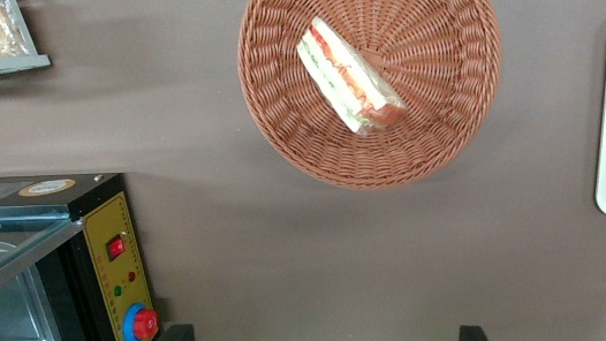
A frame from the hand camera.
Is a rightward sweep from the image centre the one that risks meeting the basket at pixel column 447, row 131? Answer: yes
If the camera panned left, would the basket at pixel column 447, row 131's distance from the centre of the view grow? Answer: yes
